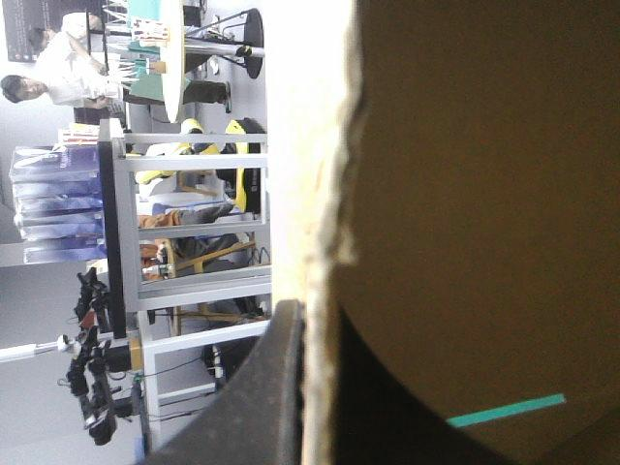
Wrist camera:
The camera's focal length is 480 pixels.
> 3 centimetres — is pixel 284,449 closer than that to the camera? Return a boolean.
false
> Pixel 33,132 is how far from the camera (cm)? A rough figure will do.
428 centimetres
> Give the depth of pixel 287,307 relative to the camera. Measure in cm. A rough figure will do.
11 centimetres
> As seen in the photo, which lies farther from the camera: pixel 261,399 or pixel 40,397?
pixel 40,397
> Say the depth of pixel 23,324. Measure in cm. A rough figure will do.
375 centimetres
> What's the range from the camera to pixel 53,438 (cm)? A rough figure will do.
287 centimetres
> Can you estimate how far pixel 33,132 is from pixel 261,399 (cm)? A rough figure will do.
490 centimetres
